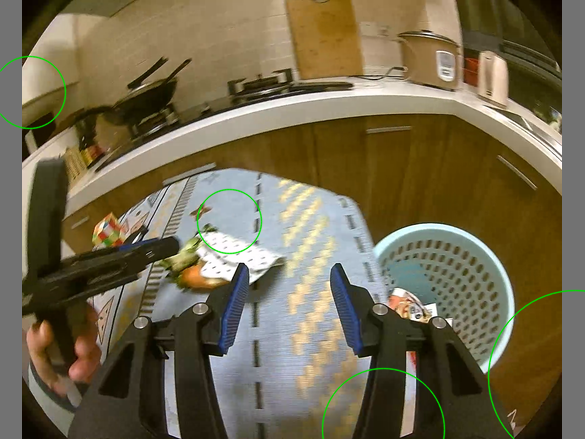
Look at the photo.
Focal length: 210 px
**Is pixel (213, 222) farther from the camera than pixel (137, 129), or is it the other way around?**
Pixel (137, 129)

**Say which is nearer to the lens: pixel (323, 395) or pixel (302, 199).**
Pixel (323, 395)

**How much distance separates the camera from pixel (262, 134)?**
Approximately 41.4 cm

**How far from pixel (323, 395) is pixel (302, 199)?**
Approximately 24.3 cm

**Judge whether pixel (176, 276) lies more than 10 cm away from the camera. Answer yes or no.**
Yes

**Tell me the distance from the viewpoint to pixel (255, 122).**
Approximately 38.3 cm

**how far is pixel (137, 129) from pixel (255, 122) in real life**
Approximately 53.1 cm

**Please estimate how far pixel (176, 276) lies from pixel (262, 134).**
Approximately 32.6 cm

